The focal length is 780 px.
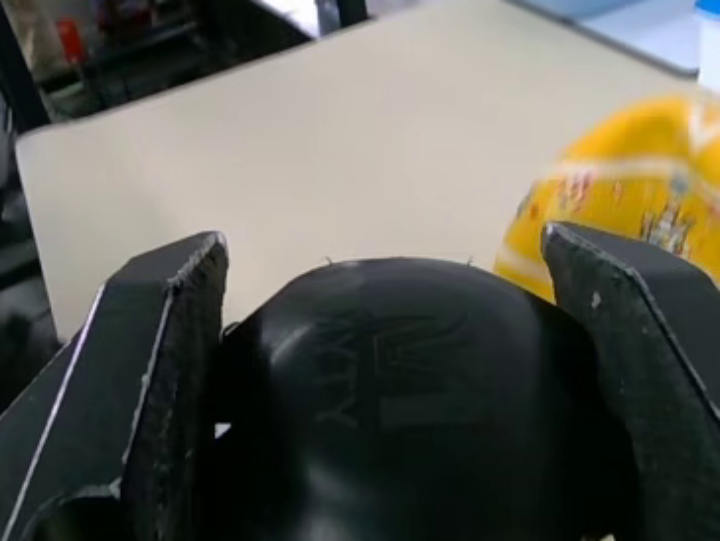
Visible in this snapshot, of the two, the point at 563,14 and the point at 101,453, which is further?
the point at 563,14

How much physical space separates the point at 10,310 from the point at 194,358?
27.5 cm

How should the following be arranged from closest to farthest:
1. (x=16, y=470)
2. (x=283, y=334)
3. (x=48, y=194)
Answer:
(x=16, y=470) < (x=283, y=334) < (x=48, y=194)

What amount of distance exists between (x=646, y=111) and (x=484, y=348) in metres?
0.272

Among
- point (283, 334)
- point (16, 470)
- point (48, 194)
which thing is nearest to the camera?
point (16, 470)

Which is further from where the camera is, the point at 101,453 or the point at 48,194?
the point at 48,194

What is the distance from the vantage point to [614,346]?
0.079m

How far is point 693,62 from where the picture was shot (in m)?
0.640

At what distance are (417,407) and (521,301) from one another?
1.9cm

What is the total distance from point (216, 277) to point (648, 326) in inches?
1.86

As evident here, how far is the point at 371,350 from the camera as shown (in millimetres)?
79

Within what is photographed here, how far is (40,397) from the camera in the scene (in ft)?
0.210

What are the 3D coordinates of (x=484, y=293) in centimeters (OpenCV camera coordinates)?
(1.3, 0.2, 8.5)

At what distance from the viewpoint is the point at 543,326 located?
3.27 inches

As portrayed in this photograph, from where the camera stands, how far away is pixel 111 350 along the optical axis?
0.220 feet

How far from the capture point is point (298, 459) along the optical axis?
7.2 centimetres

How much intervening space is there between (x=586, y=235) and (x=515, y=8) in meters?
0.782

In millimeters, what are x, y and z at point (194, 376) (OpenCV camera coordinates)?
(-17, 10, 78)

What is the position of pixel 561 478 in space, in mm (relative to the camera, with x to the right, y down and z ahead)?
(18, 18, 72)

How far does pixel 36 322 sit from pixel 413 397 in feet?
0.930

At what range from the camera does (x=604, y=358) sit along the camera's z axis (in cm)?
8.1

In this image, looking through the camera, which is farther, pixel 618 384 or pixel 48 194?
pixel 48 194

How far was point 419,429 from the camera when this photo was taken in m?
0.072
